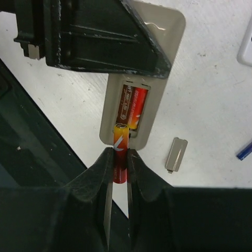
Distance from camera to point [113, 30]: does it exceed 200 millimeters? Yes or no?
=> No
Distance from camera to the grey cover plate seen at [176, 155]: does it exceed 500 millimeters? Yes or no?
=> No
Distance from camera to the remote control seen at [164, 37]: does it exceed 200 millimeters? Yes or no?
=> No
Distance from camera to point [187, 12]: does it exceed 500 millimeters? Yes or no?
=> No
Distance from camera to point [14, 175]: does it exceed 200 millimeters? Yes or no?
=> Yes
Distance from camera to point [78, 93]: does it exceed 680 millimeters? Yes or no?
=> No
